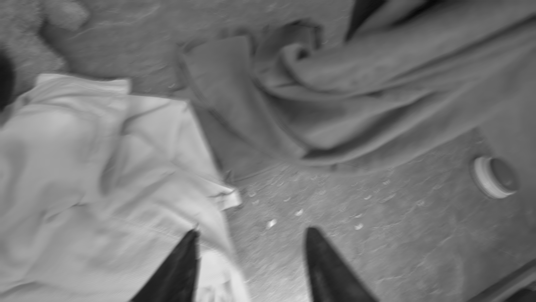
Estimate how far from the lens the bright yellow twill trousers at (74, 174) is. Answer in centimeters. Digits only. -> 19.4
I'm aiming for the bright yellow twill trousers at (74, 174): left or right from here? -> left
